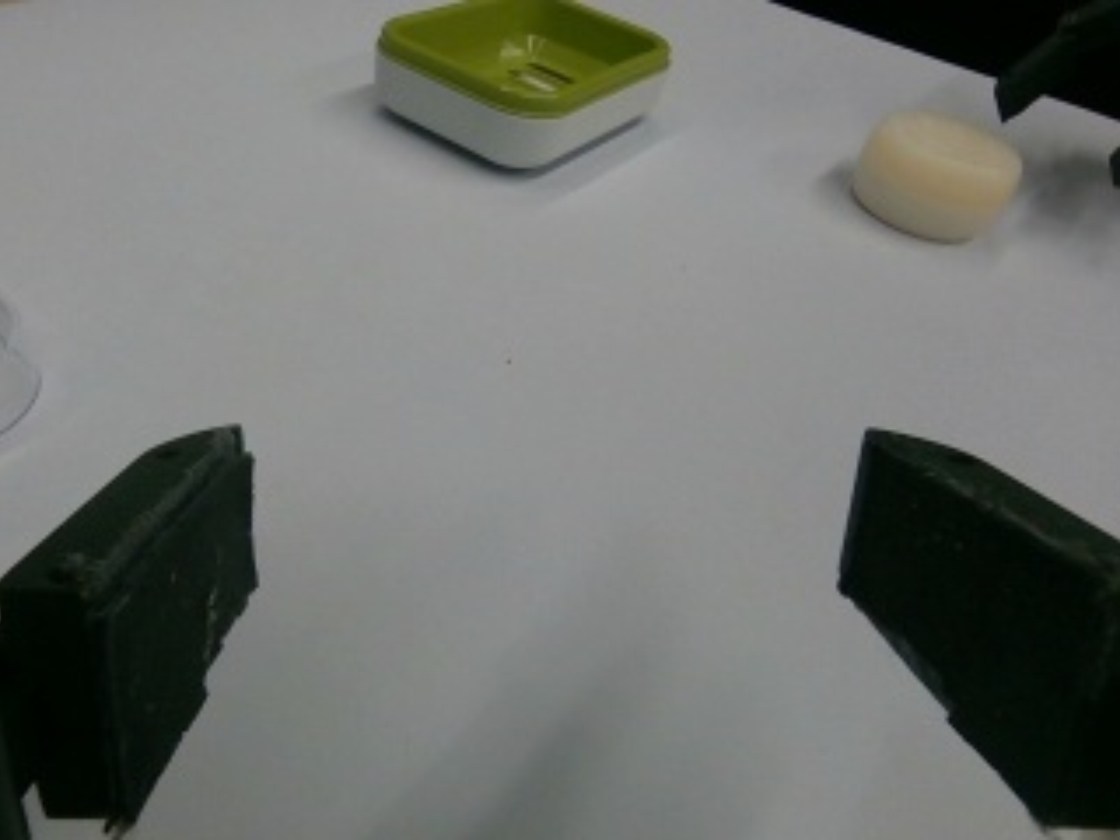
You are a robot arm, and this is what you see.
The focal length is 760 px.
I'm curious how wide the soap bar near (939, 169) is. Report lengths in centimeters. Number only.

6.2

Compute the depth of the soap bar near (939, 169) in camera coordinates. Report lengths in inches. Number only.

12.7

